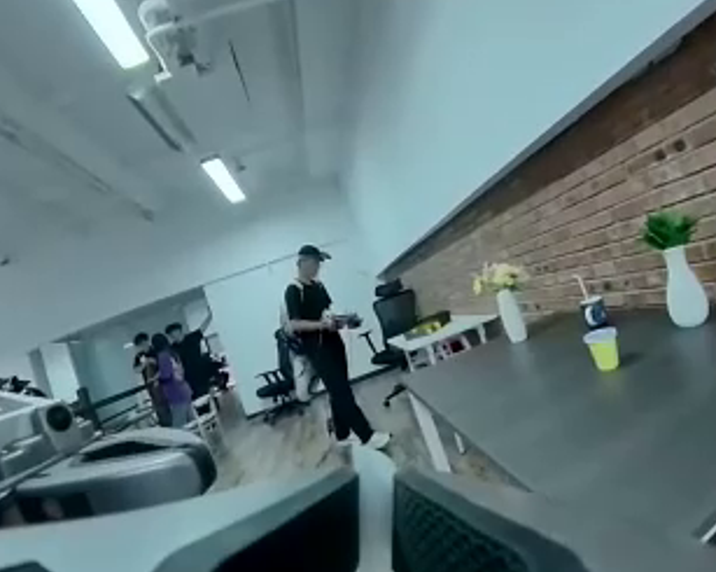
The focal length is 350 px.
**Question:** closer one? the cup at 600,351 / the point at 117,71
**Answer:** The cup at 600,351.

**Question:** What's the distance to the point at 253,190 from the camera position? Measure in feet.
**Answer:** 16.8 ft.

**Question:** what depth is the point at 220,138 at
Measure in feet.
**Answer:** 9.9 ft.

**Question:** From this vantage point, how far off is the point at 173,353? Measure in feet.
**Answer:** 13.5 ft.

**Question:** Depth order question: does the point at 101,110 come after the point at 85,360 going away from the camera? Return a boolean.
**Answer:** False

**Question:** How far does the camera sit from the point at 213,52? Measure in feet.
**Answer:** 6.7 ft.

